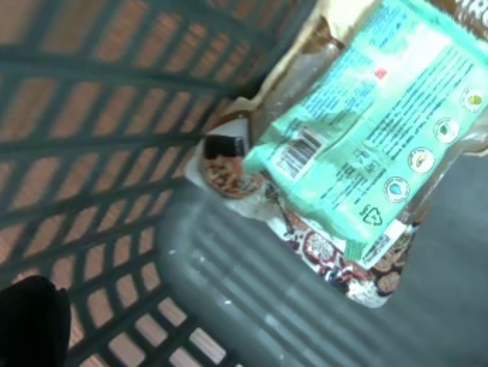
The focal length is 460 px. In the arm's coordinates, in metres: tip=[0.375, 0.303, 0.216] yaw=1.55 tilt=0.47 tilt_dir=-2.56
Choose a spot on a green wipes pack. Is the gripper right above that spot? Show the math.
Green wipes pack: at (350, 153)
Where the gripper would land: (355, 191)
Gap right in the image ≈ -0.002 m
Gap up in the image ≈ 0.019 m
Image right, in the arm's axes = (cos(yaw), sin(yaw)) = (cos(1.55), sin(1.55)) = (0.021, 1.000)
Image up, in the arm's axes = (-sin(yaw), cos(yaw)) = (-1.000, 0.021)
Move = gap right × image right + gap up × image up = -0.002 × (0.021, 1.000) + 0.019 × (-1.000, 0.021) = (-0.019, -0.002) m
Goal = tip + move = (0.375, 0.303) + (-0.019, -0.002) = (0.356, 0.301) m
Length of the move = √((-0.019)² + (-0.002)²) = 0.019 m
Lined up (within 0.02 m)? 0.019 < 0.02, so yes
